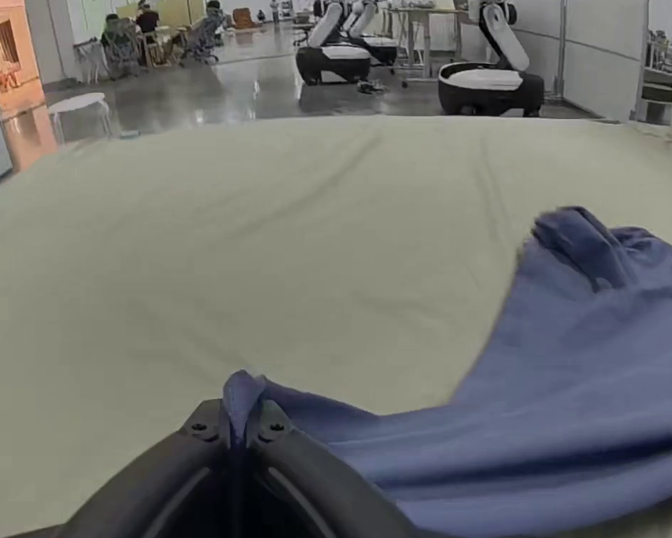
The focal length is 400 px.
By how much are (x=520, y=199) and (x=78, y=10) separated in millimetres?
7656

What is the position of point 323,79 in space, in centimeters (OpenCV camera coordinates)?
(-6.4, -183.1, 363.5)

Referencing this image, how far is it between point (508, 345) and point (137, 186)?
0.59m

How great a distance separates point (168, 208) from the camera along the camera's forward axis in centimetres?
53.2

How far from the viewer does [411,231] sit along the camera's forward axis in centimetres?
47.7

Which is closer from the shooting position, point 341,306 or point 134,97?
point 341,306

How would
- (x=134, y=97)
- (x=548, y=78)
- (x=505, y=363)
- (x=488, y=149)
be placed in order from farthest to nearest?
1. (x=134, y=97)
2. (x=548, y=78)
3. (x=488, y=149)
4. (x=505, y=363)

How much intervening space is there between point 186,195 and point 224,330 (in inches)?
12.14

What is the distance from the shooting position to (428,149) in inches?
28.50

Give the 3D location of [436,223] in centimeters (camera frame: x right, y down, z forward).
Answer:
(12.6, -5.4, 49.3)

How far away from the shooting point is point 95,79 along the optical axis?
5451 millimetres

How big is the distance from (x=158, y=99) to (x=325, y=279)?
4.47 metres

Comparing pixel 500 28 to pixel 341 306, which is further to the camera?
pixel 500 28

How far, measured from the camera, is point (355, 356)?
31.8 centimetres

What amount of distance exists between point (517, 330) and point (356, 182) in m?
0.36

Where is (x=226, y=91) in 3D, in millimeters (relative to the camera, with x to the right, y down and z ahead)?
(-1123, -1905, 3913)

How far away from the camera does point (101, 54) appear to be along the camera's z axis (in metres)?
5.24

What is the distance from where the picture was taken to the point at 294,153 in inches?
27.66

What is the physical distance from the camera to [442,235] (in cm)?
46.8

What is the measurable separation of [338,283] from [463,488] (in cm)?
23.8

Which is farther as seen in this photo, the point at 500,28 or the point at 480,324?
the point at 500,28

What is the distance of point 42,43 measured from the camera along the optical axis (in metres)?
4.84

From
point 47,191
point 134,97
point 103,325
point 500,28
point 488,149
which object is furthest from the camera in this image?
point 134,97
